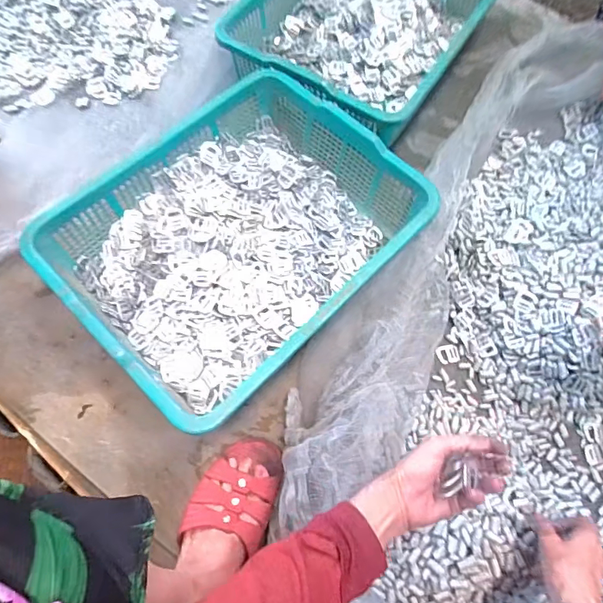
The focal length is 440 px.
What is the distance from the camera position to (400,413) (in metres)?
0.610

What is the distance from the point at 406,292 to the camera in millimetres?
630

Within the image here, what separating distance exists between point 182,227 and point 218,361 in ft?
0.700

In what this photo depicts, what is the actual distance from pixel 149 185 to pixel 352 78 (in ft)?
1.483

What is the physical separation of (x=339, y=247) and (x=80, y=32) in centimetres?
71.8

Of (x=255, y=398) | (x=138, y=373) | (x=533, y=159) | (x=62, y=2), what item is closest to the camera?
(x=138, y=373)

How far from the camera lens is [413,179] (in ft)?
2.068

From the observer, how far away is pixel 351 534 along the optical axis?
376mm

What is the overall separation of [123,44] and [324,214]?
0.568 m

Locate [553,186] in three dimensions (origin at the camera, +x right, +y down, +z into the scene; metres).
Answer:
(0.422, -0.193, 0.740)

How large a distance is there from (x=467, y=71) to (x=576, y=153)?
0.282 meters

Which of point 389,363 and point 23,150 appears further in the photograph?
point 23,150

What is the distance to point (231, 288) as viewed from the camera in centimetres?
59.9

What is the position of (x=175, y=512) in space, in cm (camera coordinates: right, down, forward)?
(-16.0, 26.9, 56.3)

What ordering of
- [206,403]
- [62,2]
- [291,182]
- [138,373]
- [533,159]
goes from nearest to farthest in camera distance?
[138,373], [206,403], [291,182], [533,159], [62,2]

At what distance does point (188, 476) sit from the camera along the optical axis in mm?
589

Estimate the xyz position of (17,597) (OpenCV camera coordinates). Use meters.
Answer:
(-0.161, 0.167, 0.250)

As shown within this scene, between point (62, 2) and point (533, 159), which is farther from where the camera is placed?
point (62, 2)

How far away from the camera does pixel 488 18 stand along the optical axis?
986 millimetres

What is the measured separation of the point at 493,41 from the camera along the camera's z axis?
946 millimetres

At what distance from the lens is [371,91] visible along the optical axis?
2.815ft

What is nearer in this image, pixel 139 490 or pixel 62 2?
pixel 139 490

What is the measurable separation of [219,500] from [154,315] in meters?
0.260
